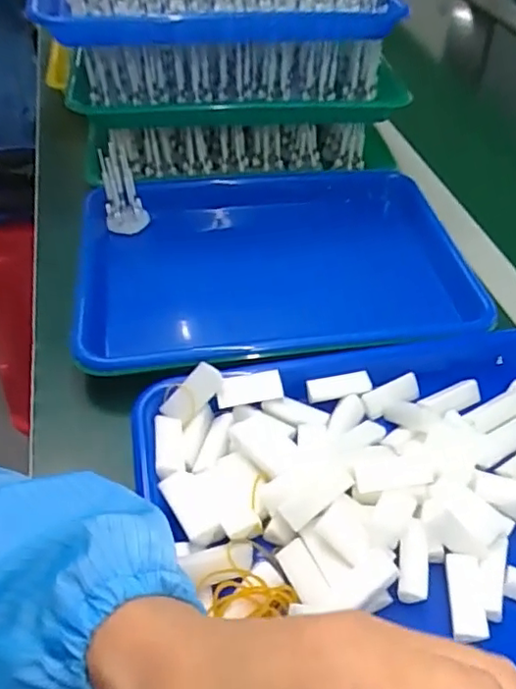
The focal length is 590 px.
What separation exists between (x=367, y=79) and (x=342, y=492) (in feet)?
1.427

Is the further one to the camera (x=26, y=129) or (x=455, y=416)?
(x=26, y=129)

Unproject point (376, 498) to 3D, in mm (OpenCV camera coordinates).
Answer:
(71, 92, 348)

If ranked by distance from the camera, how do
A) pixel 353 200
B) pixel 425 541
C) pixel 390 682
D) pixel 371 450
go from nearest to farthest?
pixel 390 682, pixel 425 541, pixel 371 450, pixel 353 200

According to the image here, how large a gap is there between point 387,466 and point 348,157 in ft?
1.321

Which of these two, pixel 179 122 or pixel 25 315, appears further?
pixel 25 315

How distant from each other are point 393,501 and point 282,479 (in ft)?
0.222

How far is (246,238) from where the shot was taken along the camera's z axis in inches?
25.66

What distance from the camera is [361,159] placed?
64.3 cm

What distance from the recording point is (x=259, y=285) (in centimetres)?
71.2

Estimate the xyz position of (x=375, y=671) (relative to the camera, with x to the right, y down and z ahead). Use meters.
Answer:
(0.032, 0.090, 0.159)

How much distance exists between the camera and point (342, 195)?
2.009ft

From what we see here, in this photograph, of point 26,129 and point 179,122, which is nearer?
point 179,122

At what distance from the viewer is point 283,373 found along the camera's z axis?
0.424 m

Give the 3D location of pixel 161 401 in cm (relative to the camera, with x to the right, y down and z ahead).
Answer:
(-6.4, 3.9, 40.5)

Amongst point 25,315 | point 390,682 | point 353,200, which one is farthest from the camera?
point 25,315

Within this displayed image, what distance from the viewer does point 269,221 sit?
63.0 centimetres

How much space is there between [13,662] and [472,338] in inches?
14.36

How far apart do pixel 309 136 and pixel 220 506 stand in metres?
0.450

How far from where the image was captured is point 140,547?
25.0 centimetres

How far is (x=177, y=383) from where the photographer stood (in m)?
0.412

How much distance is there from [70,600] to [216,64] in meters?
0.509

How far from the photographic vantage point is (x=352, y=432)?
0.395m
